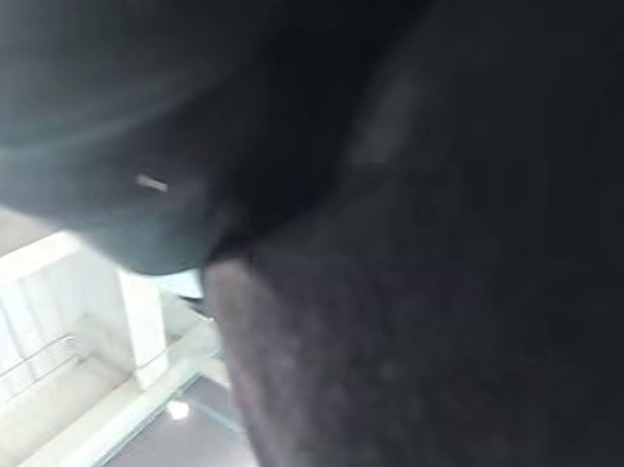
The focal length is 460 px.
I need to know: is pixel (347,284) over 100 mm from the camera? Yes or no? No
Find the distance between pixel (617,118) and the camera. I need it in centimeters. 6.1 cm
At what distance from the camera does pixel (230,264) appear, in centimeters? 7.1 cm
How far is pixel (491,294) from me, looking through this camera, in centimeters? 6.8 cm
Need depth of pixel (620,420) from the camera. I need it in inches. 2.3 in
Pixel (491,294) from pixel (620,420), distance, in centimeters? 2.3 cm
